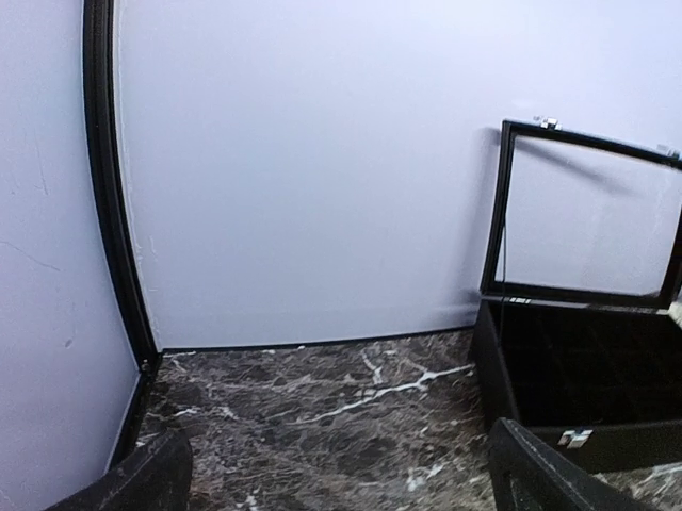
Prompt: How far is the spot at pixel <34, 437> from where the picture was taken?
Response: 20.7 cm.

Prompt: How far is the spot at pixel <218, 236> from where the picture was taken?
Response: 44.7 cm.

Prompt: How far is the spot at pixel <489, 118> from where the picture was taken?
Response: 43.1 cm.

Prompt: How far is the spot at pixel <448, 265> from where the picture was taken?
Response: 50.9 cm.

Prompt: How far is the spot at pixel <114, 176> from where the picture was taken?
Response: 38.1 cm.

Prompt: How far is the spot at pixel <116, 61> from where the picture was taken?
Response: 34.0 cm.

